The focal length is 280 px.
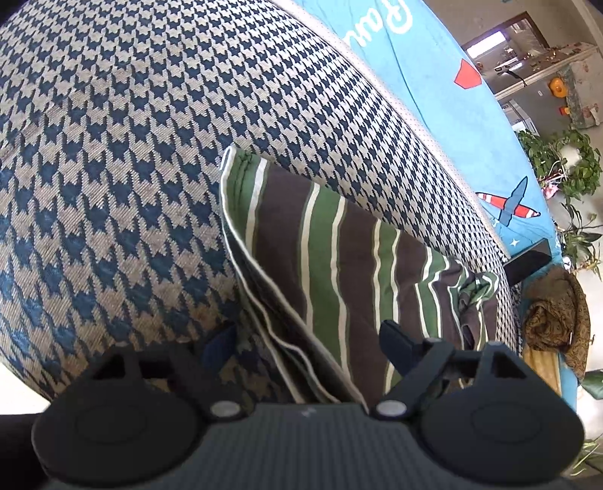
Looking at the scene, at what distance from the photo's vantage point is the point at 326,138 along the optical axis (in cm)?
27.1

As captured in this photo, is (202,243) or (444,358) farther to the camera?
(202,243)

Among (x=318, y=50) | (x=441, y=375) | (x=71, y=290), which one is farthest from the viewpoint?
(x=318, y=50)

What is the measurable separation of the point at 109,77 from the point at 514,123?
1994 millimetres

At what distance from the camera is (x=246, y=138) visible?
0.701 feet

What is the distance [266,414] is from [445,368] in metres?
0.06

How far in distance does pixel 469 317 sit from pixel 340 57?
41.6 centimetres

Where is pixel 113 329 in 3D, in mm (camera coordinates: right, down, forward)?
(-102, 37, 118)

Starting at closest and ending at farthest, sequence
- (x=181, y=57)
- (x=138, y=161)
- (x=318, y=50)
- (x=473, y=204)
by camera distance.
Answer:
(x=138, y=161) < (x=181, y=57) < (x=318, y=50) < (x=473, y=204)

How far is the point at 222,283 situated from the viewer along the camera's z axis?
0.541 feet

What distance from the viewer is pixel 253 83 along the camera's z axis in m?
0.23

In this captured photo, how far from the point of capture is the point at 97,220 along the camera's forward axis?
0.413ft

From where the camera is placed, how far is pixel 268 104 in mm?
238

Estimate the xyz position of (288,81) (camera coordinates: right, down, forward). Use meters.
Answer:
(-0.021, -0.195, 0.261)

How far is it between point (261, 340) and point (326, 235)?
98 mm

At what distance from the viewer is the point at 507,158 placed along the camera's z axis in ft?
1.48

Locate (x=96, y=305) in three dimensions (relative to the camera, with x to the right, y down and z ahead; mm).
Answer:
(-111, 24, 115)

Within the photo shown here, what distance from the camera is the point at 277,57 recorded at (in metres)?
0.26

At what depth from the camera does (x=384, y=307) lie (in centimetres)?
24.3

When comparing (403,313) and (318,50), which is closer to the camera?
(403,313)

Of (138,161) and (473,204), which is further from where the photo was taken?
(473,204)

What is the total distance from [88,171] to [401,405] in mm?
192

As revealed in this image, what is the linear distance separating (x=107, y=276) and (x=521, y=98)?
2.54m
